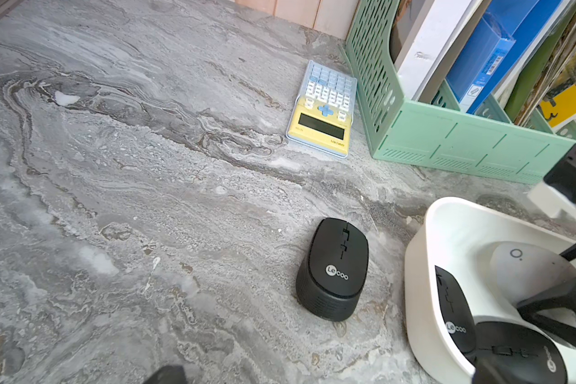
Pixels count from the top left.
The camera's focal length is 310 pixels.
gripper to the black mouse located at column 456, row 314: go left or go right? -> right
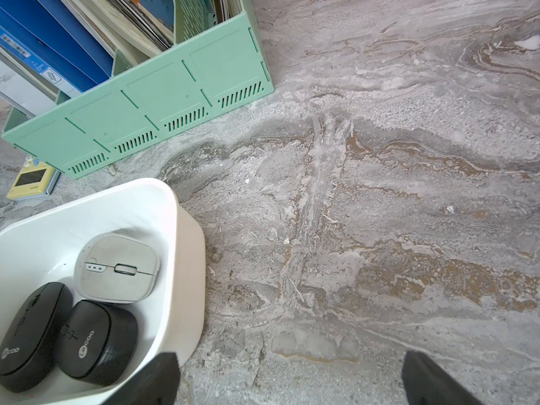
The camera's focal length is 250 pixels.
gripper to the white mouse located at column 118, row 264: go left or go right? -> left
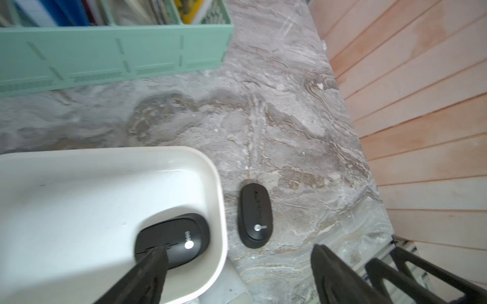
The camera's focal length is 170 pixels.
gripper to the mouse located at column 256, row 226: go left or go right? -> right
